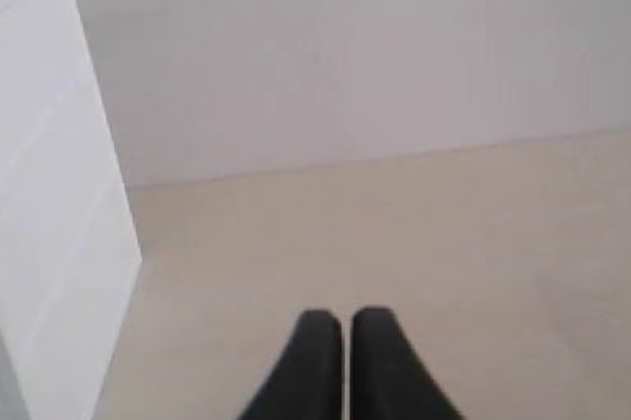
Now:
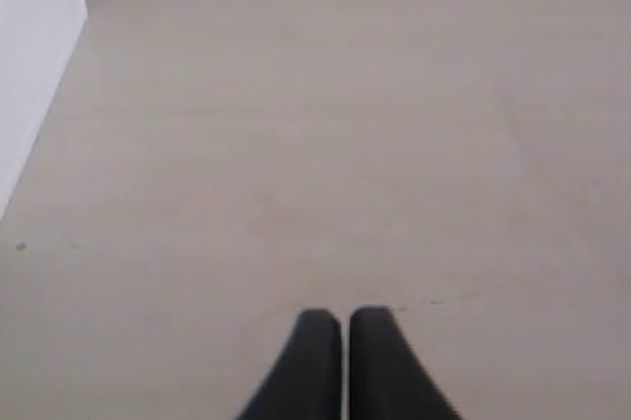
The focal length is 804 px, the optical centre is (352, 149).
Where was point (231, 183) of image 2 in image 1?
hidden
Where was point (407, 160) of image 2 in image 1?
[457, 370]
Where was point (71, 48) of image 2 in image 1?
[128, 296]
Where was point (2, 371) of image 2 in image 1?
out of view
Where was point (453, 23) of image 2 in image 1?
[485, 222]
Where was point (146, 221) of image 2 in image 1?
out of view
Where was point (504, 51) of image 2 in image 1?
[537, 244]
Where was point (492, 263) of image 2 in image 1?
out of view
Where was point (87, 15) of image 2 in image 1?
[142, 260]
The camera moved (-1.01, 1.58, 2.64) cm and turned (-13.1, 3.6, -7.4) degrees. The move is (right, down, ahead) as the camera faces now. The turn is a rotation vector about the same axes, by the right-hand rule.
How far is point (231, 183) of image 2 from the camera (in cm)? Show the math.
Match in image 1: hidden, so can't triangulate
Depth by eye ≈ 40.7 cm
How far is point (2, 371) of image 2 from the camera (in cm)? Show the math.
Match in image 1: out of view, so can't triangulate
Depth by eye ≈ 30.9 cm
